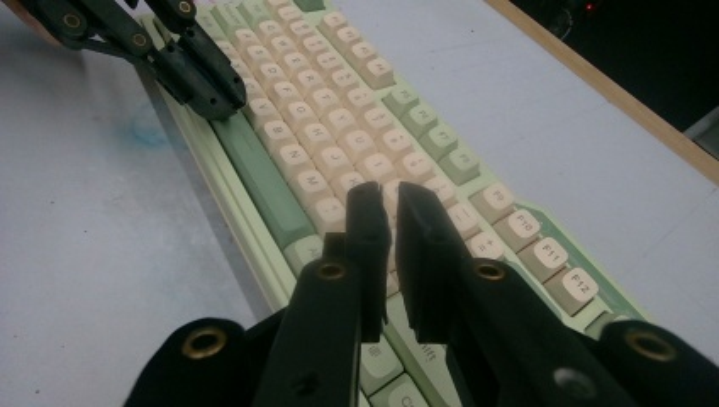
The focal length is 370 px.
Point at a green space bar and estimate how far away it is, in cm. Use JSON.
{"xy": [285, 217], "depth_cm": 16.8}
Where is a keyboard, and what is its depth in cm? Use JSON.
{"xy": [336, 129], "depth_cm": 20.9}
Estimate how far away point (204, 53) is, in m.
0.18
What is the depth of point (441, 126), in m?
0.22
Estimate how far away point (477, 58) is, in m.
0.36
